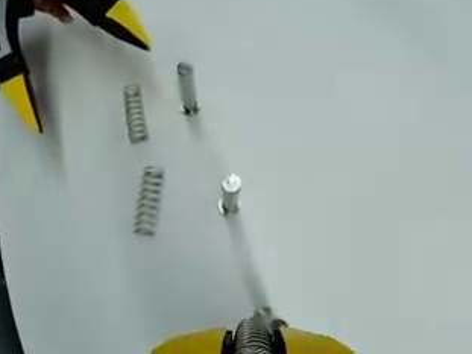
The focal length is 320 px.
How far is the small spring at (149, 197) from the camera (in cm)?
25.4
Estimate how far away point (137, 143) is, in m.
0.259
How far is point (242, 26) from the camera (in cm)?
30.5
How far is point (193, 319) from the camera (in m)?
0.220
